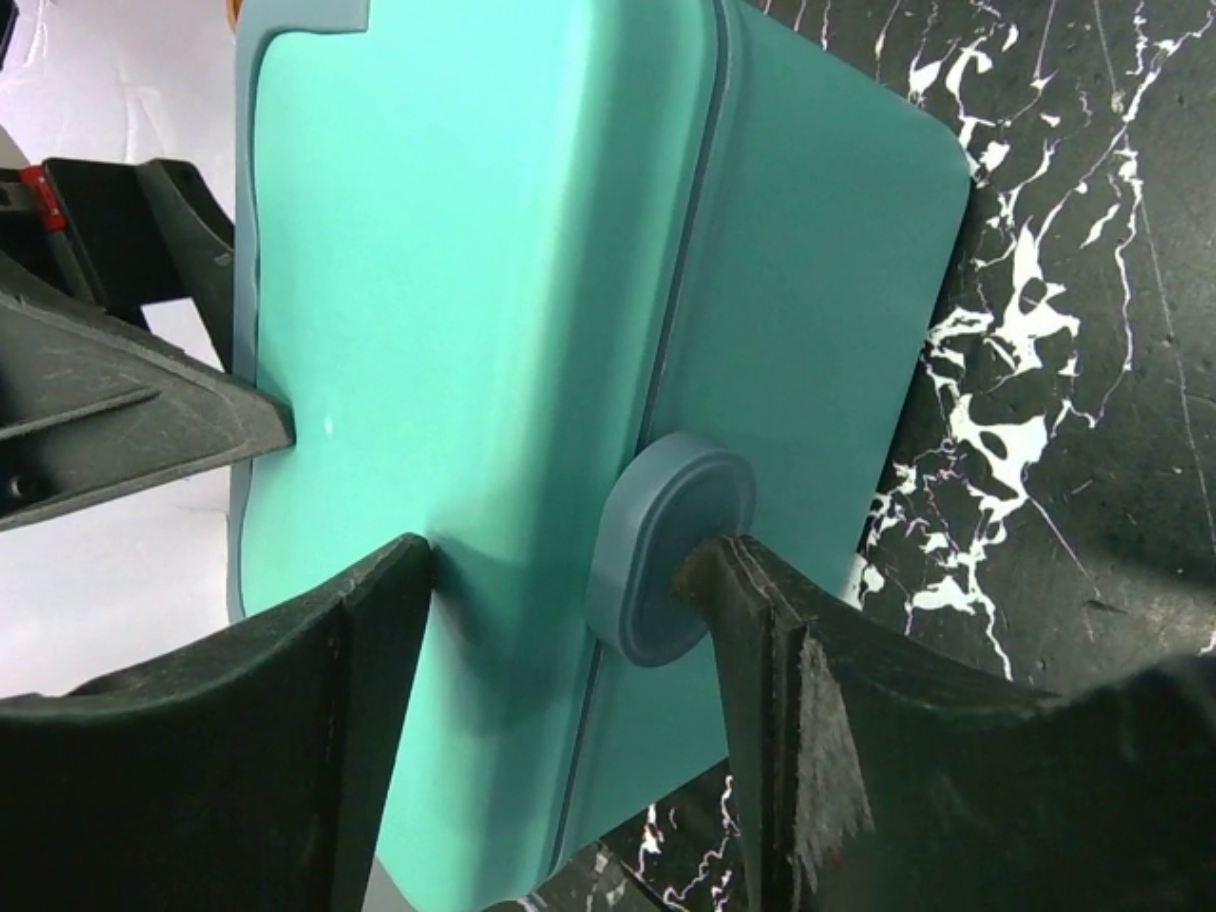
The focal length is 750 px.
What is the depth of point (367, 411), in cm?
17.5
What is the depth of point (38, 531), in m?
0.612
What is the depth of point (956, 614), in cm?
22.9
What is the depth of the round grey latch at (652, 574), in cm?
14.8
